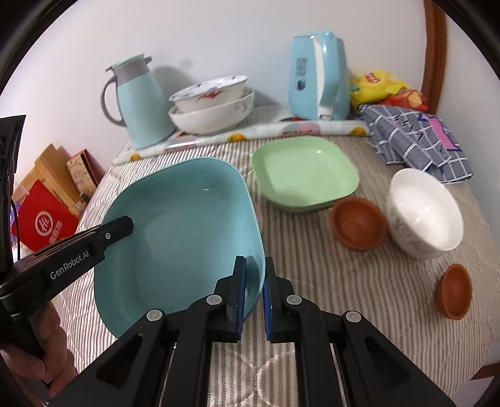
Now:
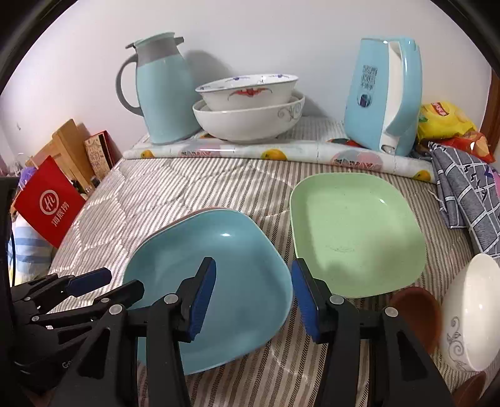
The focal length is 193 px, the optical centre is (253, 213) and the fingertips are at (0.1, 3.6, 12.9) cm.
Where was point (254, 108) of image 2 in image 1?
[216, 106]
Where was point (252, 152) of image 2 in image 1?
[220, 138]
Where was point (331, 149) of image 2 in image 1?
[278, 126]
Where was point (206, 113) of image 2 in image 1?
[179, 115]
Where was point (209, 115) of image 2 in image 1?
[182, 117]
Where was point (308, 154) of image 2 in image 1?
[261, 132]
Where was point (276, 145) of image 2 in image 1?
[237, 131]
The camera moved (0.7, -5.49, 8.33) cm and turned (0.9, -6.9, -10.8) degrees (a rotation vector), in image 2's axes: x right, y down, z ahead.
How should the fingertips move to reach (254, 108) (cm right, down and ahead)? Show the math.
Same point in image 1: (216, 106)
Lens distortion: too large to triangulate
Depth ≈ 24.6 cm
Right of the camera ≈ 0.0 cm
Down from the camera ≈ -14.9 cm
Offset = (right, down, depth) - fingertips = (0.0, -14.9, 24.6) - (0.1, 3.6, 12.9) = (-0.1, -18.5, 11.7) cm
Is that point where the fingertips would close? no
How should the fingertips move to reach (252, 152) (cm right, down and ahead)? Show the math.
Same point in image 1: (220, 138)
Lens distortion: too large to triangulate
Depth ≈ 27.5 cm
Right of the camera ≈ -0.1 cm
Down from the camera ≈ -9.0 cm
Offset = (right, down, depth) - fingertips = (-0.1, -9.0, 27.5) - (0.1, 3.6, 12.9) = (-0.2, -12.6, 14.6) cm
Is that point where the fingertips would close? no
